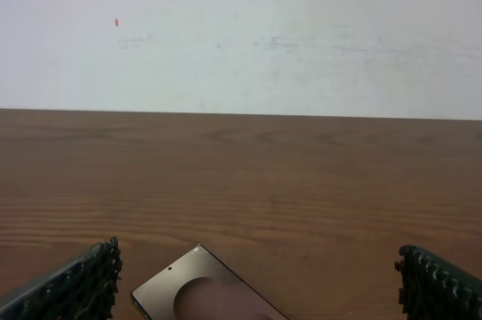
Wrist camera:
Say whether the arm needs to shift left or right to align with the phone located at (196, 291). left
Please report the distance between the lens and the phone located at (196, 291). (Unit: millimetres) 254 mm
